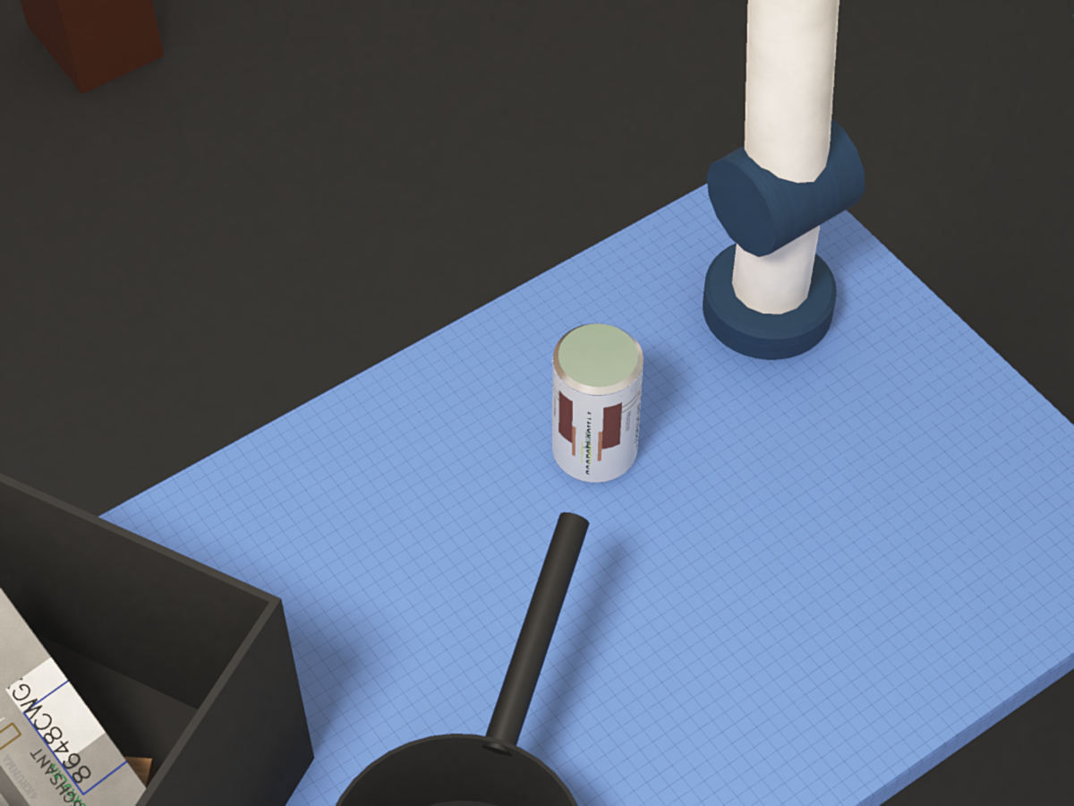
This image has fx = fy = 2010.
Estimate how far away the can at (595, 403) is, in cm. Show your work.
Actual size ≈ 6.5 cm
Opposite edges: (552, 403), (640, 403)
Size in the image = 640 - 552 = 88 px
Depth = focal length × actual size / size in the image = 2010 × 6.5 / 88 = 148.5 cm
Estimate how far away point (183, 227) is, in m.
2.891
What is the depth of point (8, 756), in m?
1.270
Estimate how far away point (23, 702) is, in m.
1.286
